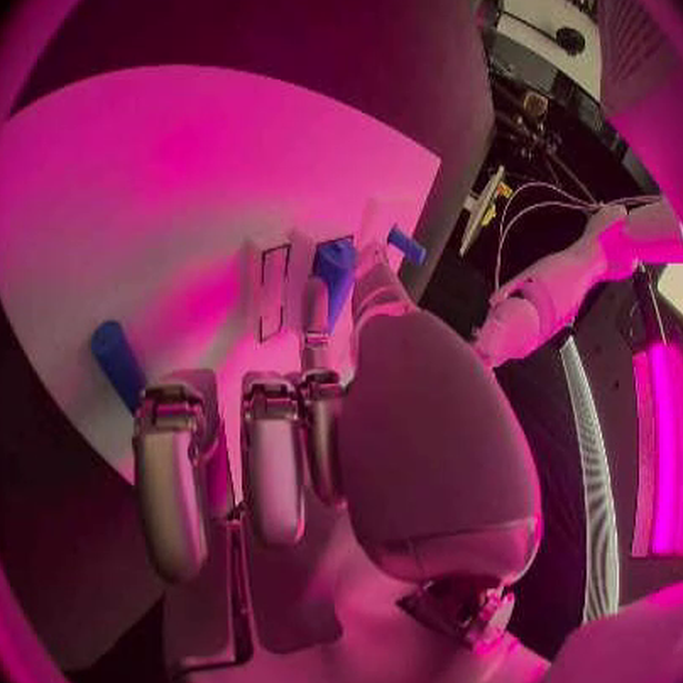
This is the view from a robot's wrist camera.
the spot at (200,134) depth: 6.6 cm
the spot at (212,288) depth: 10.9 cm
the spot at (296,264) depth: 13.3 cm
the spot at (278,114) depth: 8.5 cm
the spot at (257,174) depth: 9.6 cm
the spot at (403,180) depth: 20.9 cm
